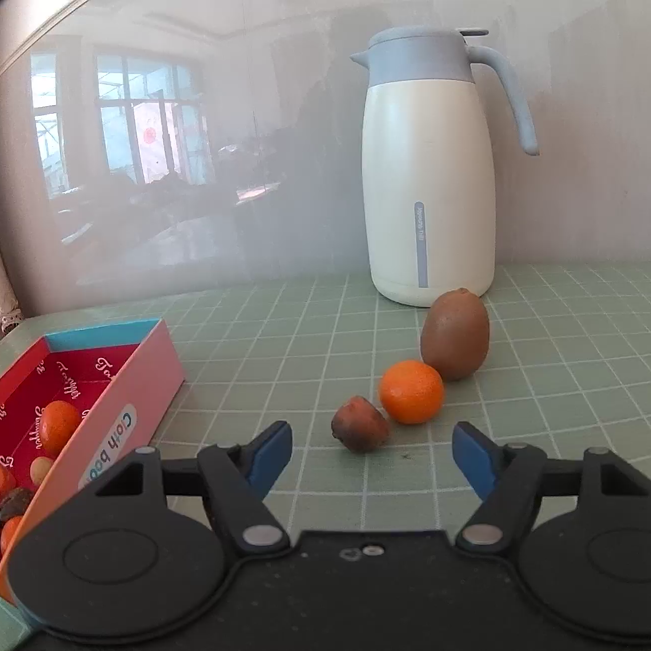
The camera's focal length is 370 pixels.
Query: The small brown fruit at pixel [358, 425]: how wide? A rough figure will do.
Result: 29mm
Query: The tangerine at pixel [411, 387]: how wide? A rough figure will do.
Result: 38mm
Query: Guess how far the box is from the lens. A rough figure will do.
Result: It's 196mm away.
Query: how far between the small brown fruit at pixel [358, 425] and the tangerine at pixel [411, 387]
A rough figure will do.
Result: Close to 37mm.
